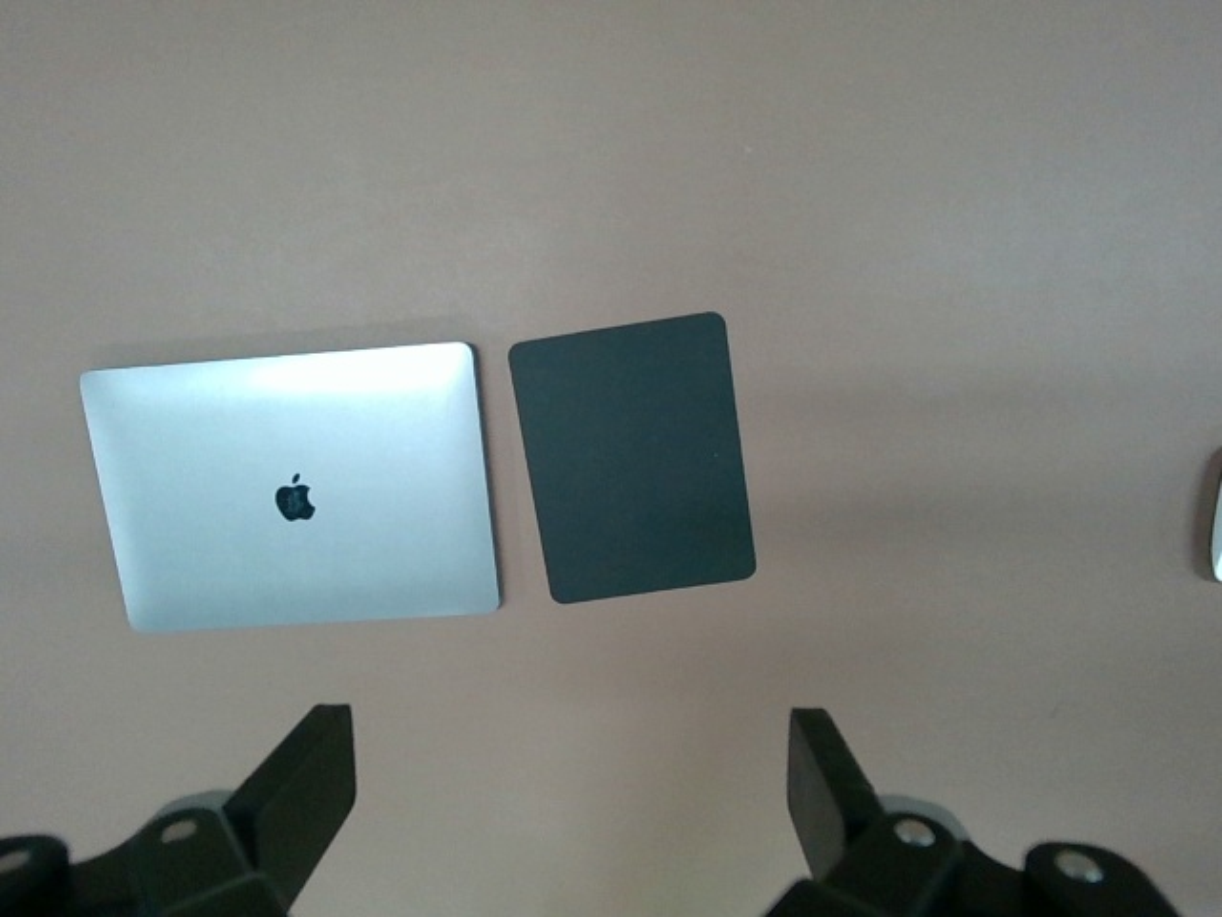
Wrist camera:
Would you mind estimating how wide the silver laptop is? Around 21.0 cm.
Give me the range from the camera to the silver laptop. Around 57.3 cm.
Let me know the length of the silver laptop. Around 30.7 cm.
